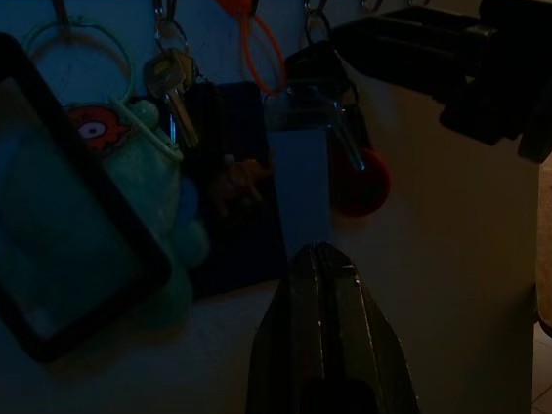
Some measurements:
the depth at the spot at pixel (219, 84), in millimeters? 179 millimeters
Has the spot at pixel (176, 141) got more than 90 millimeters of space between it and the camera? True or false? True
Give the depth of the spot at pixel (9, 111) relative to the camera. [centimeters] 14.2 centimeters
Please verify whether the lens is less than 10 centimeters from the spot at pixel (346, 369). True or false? True
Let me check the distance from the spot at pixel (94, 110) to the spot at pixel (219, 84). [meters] 0.055 meters
